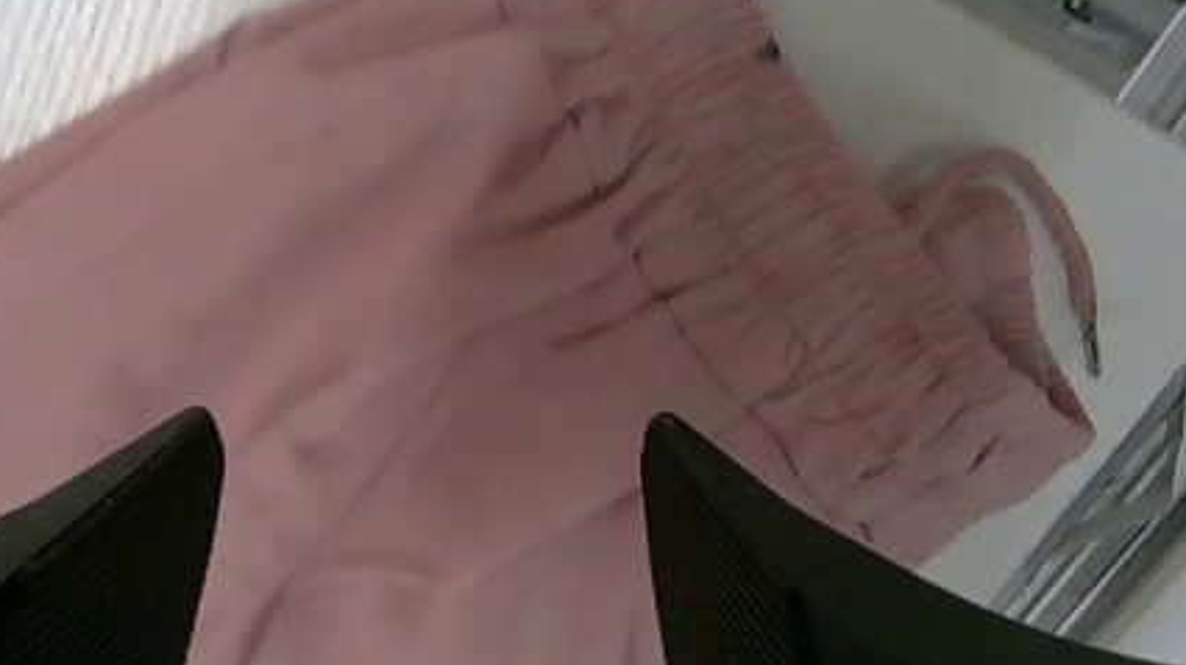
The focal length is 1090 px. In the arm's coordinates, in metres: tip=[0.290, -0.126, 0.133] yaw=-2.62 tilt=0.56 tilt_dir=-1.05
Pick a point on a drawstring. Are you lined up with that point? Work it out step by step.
Drawstring: at (995, 159)
Spot straight below the gripper: (448, 238)
Error right in the image ≈ 0.131 m
Error up in the image ≈ 0.015 m
Image right, in the arm's axes = (cos(yaw), sin(yaw)) = (cos(-2.62), sin(-2.62)) = (-0.867, -0.498)
Image up, in the arm's axes = (-sin(yaw), cos(yaw)) = (0.498, -0.867)
Move = error right · image right + error up · image up = 0.131 · (-0.867, -0.498) + 0.015 · (0.498, -0.867) = (-0.106, -0.078) m
New position = tip + move = (0.290, -0.126) + (-0.106, -0.078) = (0.184, -0.204) m
Distance to move = √((-0.106)² + (-0.078)²) = 0.132 m
Lined up (within 0.02 m)? 0.132 ≥ 0.02, so no
